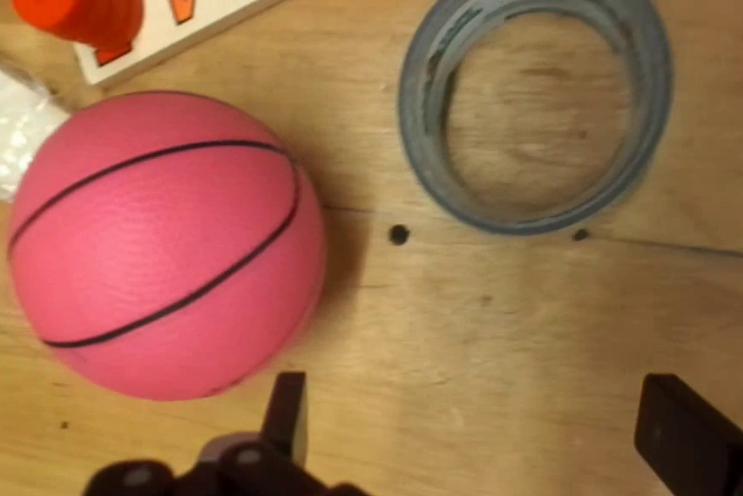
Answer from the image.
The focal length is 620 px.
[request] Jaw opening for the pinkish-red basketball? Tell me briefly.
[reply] Around 10.7cm across.
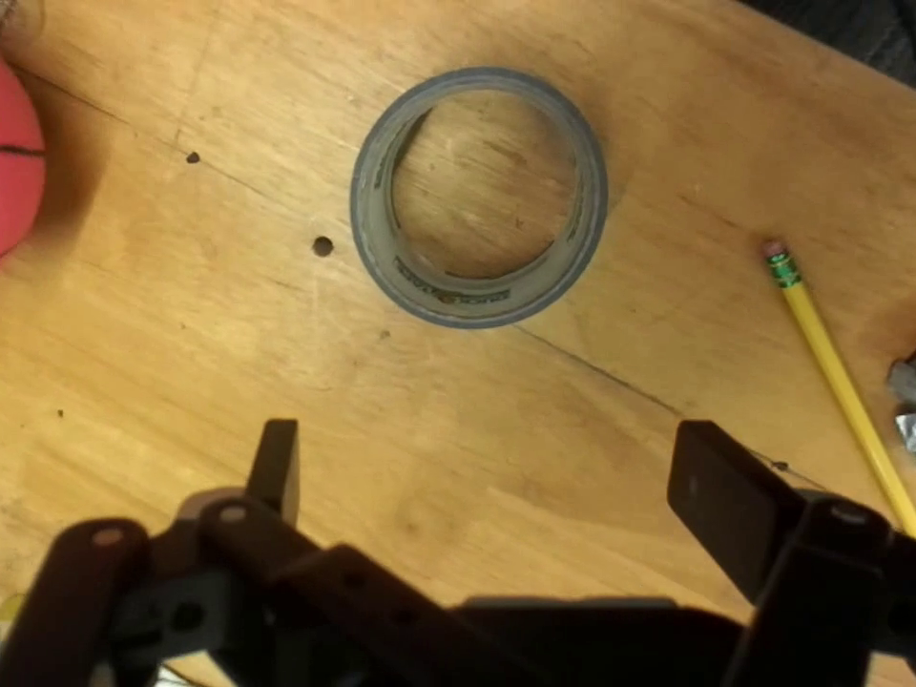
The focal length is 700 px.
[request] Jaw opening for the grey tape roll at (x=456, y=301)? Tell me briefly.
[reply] Around 8.9cm across.
